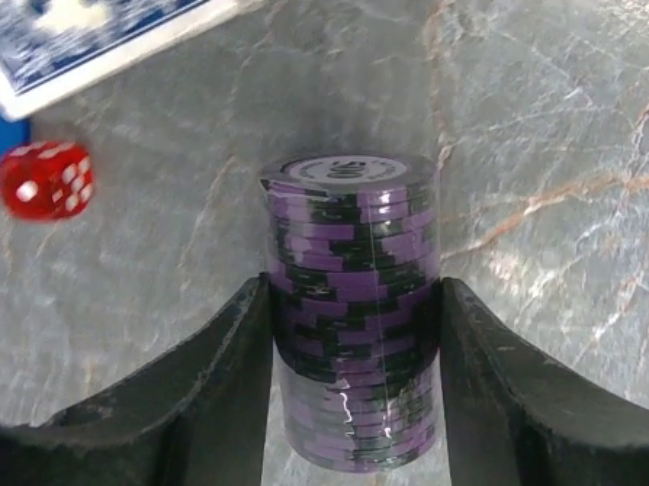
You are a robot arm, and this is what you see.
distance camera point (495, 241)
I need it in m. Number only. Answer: 0.170
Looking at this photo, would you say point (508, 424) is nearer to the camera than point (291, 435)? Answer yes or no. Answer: yes
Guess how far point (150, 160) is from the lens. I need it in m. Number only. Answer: 0.173
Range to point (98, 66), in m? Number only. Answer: 0.146
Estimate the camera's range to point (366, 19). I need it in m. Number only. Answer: 0.152
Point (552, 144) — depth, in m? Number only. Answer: 0.158
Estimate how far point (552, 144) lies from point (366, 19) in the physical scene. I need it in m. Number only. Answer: 0.057
